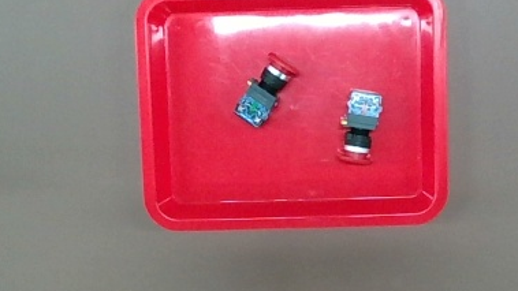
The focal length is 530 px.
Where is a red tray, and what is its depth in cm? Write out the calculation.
Location: (216, 172)
Edges: (139, 110), (445, 102)
Size in pixels = √((445 − 139)² + (110 − 102)²) = 306 px
True size ≈ 33.2 cm
Distance = focal length × true size / size in pixels = 530 × 33.2 / 306 = 57.5 cm
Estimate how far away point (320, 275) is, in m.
0.615
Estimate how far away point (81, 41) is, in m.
0.595
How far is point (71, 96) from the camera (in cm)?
60.0
